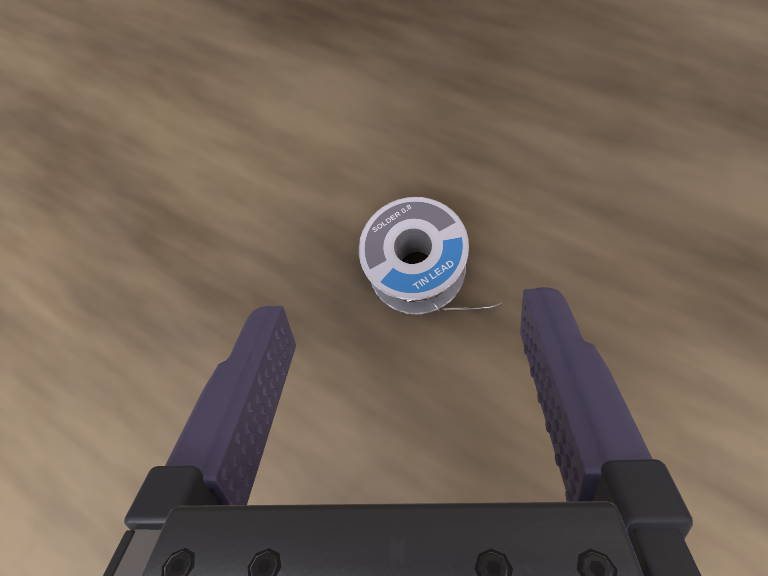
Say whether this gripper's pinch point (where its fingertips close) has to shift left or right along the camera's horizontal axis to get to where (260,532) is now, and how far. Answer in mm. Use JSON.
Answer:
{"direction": "left", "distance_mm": 24}

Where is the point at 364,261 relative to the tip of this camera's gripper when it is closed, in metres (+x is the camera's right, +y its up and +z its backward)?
(-0.015, 0.022, -0.075)

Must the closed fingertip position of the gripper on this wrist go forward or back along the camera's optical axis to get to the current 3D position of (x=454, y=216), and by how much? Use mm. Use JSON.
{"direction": "forward", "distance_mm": 76}

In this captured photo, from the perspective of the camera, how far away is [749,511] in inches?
7.22

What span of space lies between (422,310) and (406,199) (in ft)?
0.187

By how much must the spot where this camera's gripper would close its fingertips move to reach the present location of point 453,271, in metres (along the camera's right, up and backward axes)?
(0.026, 0.017, -0.068)

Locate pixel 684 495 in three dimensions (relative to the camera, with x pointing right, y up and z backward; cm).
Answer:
(13.0, -9.0, -18.8)

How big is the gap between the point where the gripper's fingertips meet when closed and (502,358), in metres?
0.103

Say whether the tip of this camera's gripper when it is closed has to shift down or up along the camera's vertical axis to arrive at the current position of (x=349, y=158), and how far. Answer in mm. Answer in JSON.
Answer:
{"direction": "up", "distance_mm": 86}

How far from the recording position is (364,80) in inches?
10.76

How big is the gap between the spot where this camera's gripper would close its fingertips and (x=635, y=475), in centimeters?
7.1

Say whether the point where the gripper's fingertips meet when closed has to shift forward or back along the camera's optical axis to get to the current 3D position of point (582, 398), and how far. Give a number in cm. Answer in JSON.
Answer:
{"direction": "back", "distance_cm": 4.2}

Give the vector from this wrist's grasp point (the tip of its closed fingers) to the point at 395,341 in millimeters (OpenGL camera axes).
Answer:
(1, -19, -94)

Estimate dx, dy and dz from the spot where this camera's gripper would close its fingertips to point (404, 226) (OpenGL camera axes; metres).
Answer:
(0.004, 0.039, -0.078)

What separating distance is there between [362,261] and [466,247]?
4.9 cm

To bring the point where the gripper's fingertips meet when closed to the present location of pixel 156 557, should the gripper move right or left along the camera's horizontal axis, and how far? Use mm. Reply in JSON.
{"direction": "left", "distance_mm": 39}

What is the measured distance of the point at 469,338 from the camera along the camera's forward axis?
219mm

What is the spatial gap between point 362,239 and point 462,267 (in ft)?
0.162

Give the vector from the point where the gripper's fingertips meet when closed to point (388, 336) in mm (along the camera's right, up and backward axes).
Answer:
(-3, -16, -95)

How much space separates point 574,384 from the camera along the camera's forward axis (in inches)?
3.59
